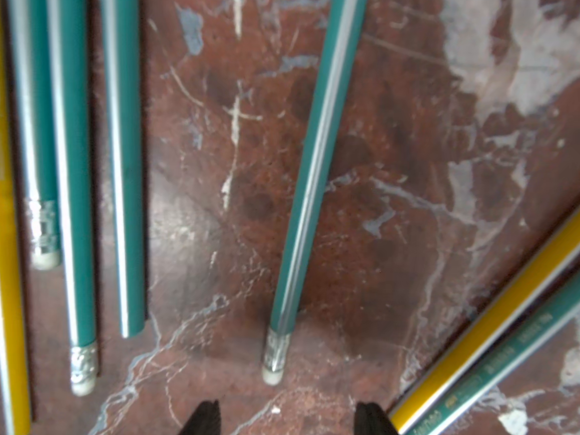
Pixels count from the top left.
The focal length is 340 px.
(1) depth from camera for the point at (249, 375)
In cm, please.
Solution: ~11.4 centimeters.
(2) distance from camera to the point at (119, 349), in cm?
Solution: ~10.9 centimeters.
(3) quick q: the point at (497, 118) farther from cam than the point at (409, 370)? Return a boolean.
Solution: False
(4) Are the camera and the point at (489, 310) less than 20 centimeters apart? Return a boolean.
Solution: True
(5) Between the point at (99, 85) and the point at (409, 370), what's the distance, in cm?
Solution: ~12.0 centimeters.
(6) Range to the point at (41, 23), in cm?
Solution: ~7.2 centimeters.
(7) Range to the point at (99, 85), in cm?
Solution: ~8.0 centimeters.
